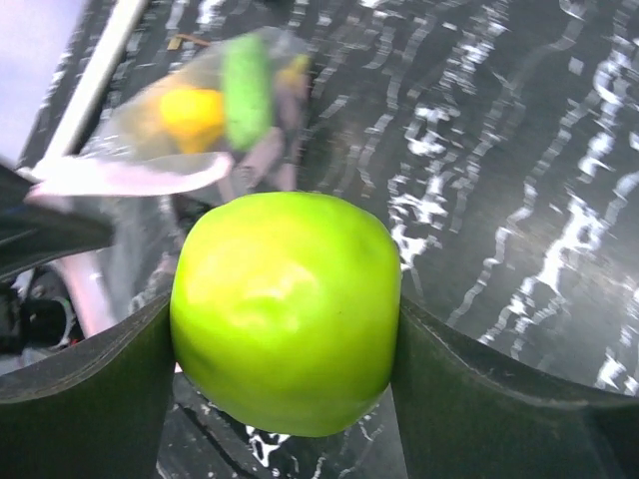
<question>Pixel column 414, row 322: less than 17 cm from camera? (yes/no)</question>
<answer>Yes</answer>
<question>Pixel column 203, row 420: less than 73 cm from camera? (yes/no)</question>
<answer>Yes</answer>
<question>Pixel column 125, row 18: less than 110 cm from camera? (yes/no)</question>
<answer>Yes</answer>
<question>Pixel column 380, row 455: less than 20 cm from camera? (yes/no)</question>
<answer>No</answer>
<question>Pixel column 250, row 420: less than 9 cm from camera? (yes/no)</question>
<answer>No</answer>
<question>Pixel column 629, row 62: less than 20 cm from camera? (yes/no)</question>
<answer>No</answer>
